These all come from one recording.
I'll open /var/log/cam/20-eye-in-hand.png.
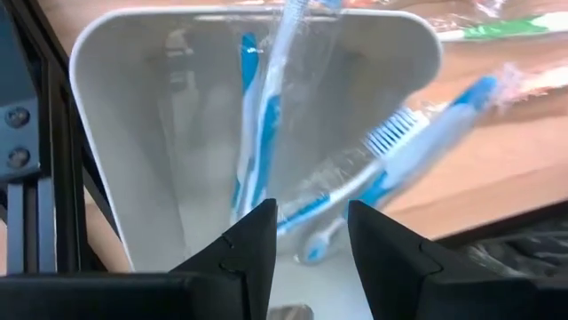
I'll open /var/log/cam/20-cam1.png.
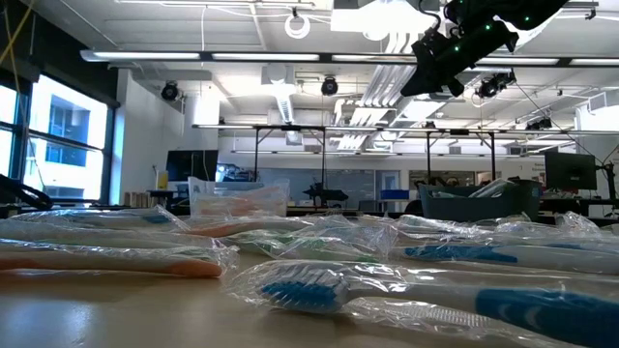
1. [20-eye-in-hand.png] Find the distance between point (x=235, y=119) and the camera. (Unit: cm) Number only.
19.5
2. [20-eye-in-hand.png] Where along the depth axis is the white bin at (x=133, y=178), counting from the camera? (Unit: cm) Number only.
14.0
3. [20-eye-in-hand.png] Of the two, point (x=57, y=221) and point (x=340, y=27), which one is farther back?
point (x=57, y=221)
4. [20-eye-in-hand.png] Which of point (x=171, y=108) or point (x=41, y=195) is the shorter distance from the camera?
point (x=41, y=195)
